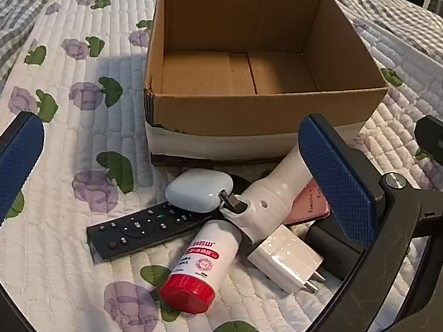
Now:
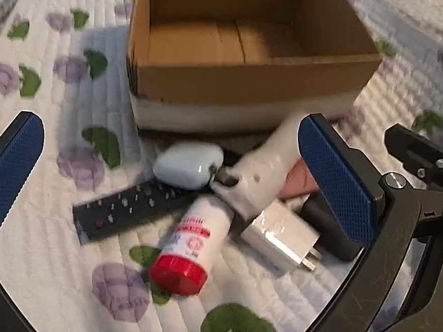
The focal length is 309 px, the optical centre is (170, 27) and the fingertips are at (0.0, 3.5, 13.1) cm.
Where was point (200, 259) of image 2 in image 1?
[209, 279]
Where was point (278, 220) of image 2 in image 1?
[283, 244]
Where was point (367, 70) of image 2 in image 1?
[373, 100]
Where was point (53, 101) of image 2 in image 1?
[69, 127]
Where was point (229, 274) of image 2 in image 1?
[236, 295]
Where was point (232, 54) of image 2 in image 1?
[243, 84]
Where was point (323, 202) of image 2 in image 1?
[327, 227]
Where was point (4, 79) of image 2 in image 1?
[22, 104]
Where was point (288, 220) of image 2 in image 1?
[293, 244]
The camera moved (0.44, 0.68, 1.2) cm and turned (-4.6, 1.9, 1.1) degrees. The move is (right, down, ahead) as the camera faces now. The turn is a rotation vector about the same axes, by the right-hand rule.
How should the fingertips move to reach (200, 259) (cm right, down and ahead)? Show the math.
Match in image 1: (209, 279)
Lens distortion: too large to triangulate
Estimated depth ≈ 15.6 cm
Right of the camera ≈ 2.0 cm
Down from the camera ≈ 14.8 cm
Offset = (right, down, depth) - fingertips = (2.0, 14.8, 15.6) - (0.0, 3.5, 13.1) = (2.0, 11.3, 2.5) cm
Between the fingers? no
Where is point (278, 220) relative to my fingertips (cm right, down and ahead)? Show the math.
Match in image 1: (283, 244)
Lens distortion: too large to triangulate
Estimated depth ≈ 19.2 cm
Right of the camera ≈ 8.3 cm
Down from the camera ≈ 14.8 cm
Offset = (right, down, depth) - fingertips = (8.3, 14.8, 19.2) - (0.0, 3.5, 13.1) = (8.3, 11.3, 6.1) cm
Between the fingers? no
